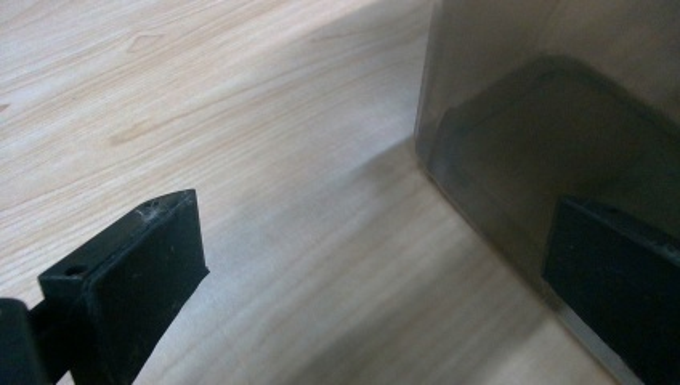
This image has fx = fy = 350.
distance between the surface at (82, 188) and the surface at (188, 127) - 5.3 cm
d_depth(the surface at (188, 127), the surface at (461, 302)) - 3.5 cm
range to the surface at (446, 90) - 11.1 cm
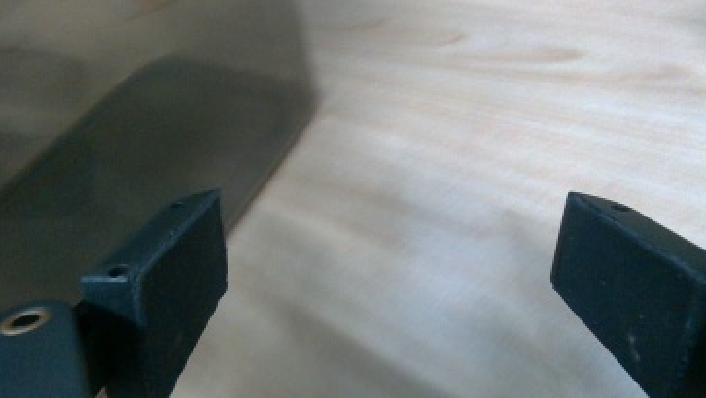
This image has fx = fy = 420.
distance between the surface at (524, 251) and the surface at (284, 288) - 7.5 cm
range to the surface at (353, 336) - 12.3 cm
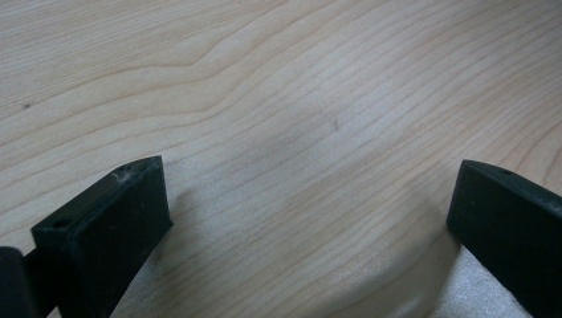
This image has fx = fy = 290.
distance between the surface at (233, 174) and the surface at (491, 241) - 7.8 cm
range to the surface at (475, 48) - 12.9 cm
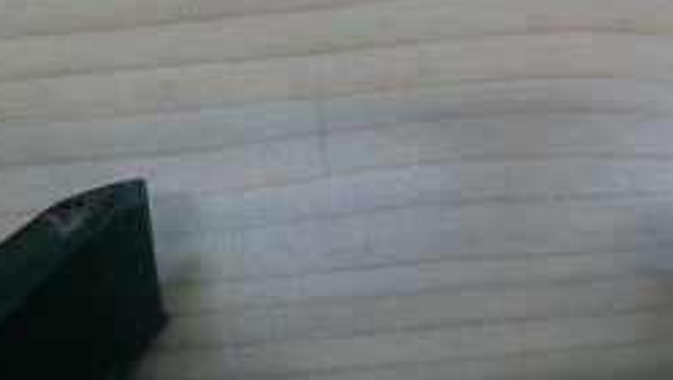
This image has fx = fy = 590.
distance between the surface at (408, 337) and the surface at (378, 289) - 0.9 cm
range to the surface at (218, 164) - 10.9 cm
